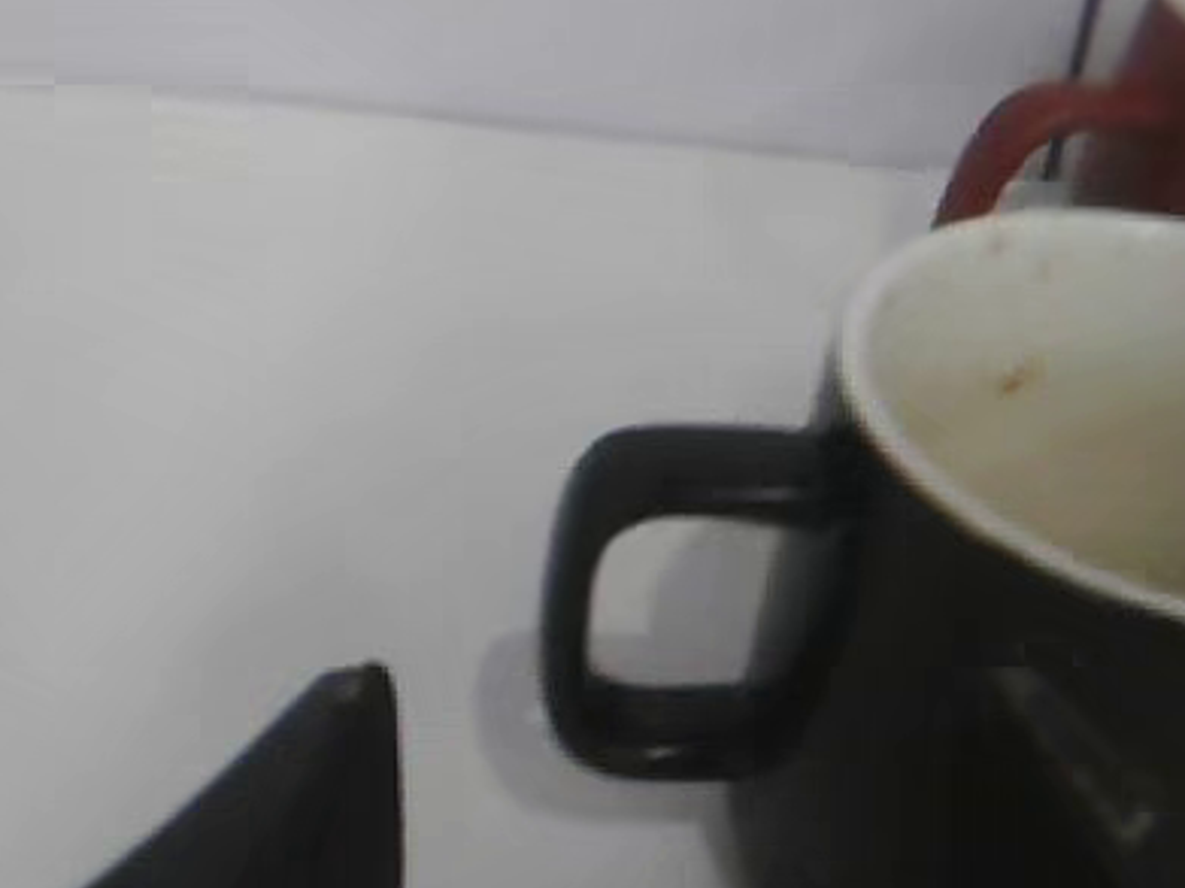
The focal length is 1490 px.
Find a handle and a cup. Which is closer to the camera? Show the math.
Handle: at (1044, 113), depth ~ 28.6 cm
Cup: at (1153, 462), depth ~ 22.2 cm
Depths: 22.2 < 28.6
Closer to the camera: cup
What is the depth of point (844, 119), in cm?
40.3
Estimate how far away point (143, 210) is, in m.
0.36
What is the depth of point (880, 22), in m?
0.39
